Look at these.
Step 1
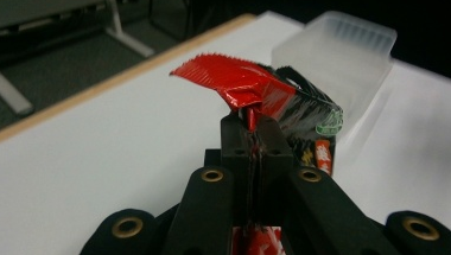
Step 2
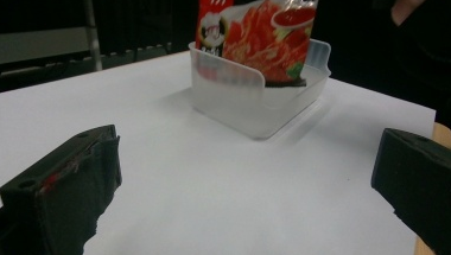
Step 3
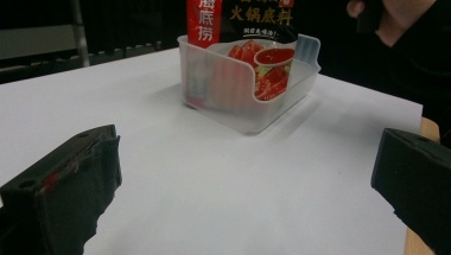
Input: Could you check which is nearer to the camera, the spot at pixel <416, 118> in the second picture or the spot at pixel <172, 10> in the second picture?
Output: The nearer one is the spot at pixel <416, 118> in the second picture.
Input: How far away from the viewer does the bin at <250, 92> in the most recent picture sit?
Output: About 1.0 ft.
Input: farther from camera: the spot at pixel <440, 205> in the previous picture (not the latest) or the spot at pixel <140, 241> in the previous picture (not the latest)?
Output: The spot at pixel <140, 241> in the previous picture (not the latest) is more distant.
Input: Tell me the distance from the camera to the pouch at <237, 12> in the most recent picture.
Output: About 1.0 ft from the camera.
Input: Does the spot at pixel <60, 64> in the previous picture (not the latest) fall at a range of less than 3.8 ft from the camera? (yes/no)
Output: no
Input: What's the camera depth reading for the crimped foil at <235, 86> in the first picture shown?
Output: The camera is 0.3 ft from the crimped foil at <235, 86> in the first picture shown.
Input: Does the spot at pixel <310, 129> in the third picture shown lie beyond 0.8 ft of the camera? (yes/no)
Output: yes
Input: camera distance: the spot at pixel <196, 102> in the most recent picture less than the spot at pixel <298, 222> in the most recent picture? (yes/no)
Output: no
